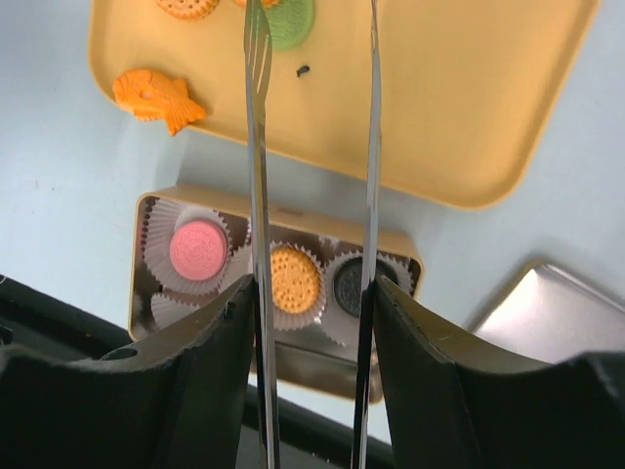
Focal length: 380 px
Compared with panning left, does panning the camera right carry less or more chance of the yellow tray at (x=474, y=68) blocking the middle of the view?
More
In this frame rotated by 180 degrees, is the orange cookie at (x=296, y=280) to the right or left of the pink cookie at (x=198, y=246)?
Left
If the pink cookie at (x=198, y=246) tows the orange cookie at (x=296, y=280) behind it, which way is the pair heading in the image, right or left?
Left
